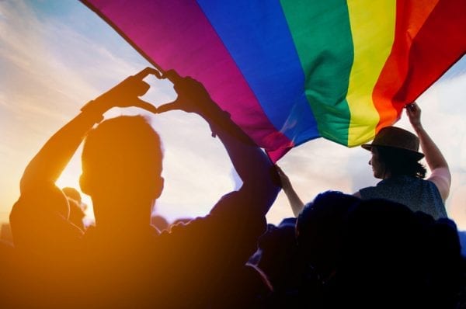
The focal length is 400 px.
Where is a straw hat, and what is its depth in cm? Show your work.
Pixel: (397, 141)
Edge pixels: (361, 145), (419, 145)
Apparent size = 419 − 361 = 58 px
True size ≈ 27.0 cm
Depth = focal length × true size / apparent size = 400 × 27.0 / 58 = 186.2 cm
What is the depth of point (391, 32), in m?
1.572
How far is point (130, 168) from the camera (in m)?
0.799
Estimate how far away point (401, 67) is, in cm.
167.8
